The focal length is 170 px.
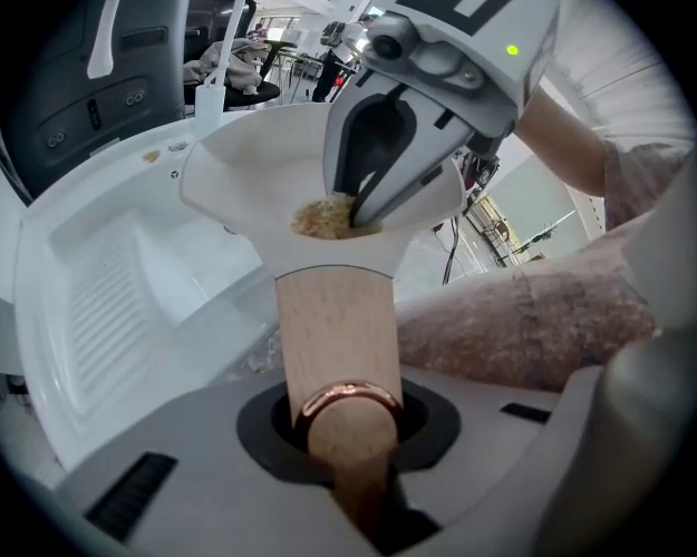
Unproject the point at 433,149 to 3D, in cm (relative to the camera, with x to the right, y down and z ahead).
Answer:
(5.0, -7.6, 7.8)

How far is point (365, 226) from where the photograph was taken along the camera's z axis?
13.1 centimetres

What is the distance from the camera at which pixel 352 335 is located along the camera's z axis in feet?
0.217

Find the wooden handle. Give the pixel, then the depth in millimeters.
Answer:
(336, 328), 67 millimeters

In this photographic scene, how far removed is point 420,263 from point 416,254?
0.109m

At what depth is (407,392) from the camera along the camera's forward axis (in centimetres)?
6.6

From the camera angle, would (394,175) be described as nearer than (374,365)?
No

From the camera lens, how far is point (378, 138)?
10.2cm

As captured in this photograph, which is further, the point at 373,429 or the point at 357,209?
the point at 357,209

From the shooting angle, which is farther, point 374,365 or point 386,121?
point 386,121

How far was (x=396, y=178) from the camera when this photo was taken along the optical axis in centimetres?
9.7

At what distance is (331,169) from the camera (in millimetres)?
120

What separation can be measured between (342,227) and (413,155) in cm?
6.9

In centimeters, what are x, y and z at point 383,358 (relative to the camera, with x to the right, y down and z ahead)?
(1.4, 3.3, 6.5)

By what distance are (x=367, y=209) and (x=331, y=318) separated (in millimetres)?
85

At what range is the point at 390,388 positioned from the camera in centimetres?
6.2

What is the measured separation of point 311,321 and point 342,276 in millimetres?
23

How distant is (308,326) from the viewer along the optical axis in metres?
0.067
